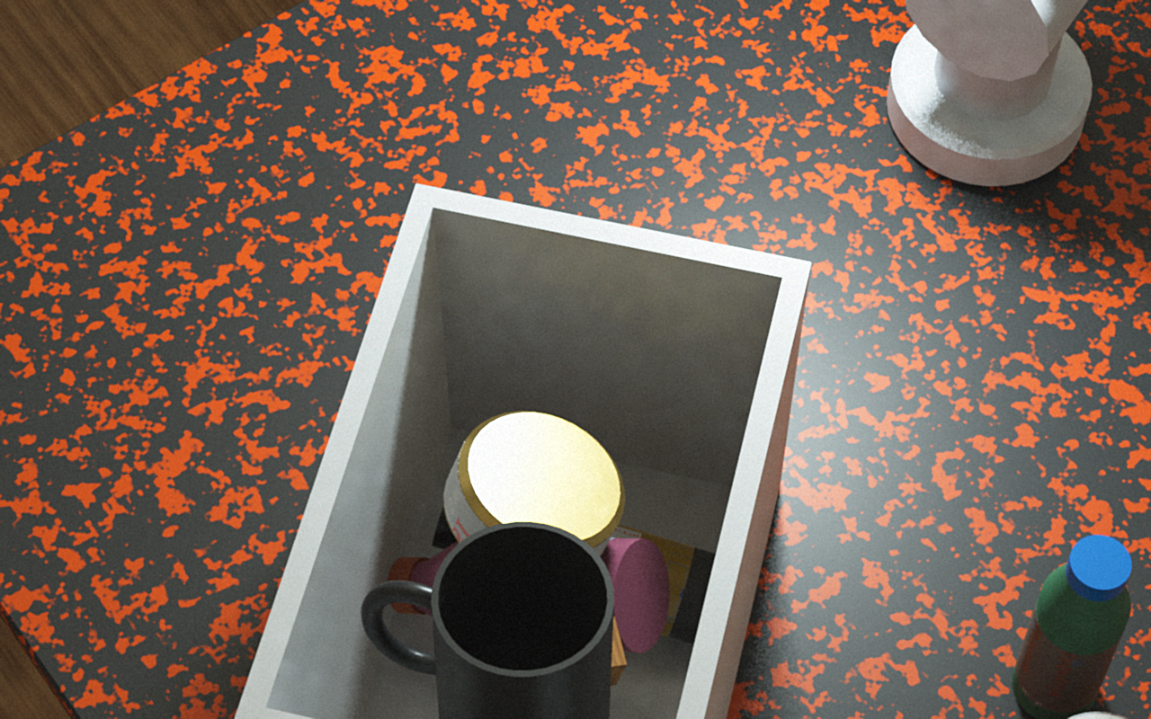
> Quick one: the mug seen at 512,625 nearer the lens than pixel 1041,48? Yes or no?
Yes
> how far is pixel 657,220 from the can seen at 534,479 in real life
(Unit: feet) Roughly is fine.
1 ft
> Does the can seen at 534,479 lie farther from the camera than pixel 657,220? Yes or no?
No
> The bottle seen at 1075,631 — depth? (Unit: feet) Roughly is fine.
4 ft
